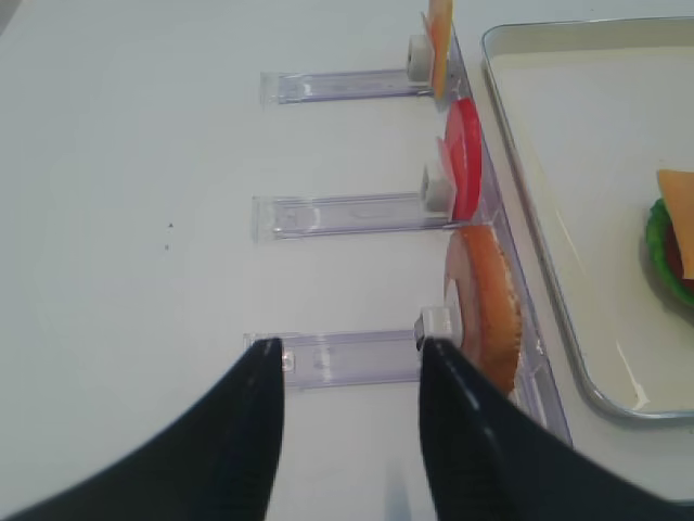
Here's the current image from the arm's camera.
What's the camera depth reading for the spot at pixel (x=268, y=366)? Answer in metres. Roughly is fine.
0.10
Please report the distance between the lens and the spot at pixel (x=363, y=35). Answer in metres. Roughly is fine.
0.55
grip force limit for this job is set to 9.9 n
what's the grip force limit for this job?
the grip force limit is 9.9 n.
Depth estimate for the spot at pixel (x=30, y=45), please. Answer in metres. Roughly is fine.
0.57
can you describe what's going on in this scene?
a dark two-fingered gripper is held over a pale surface with a clear plastic rack that has three arms. pieces that look like toy sandwich ingredients are on the rack, and a shallow tray sits off to the right with a few more stacked pieces on it.
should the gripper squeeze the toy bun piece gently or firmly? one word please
gently
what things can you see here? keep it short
clear rack, toy food pieces, metal-rimmed tray, gripper fingers
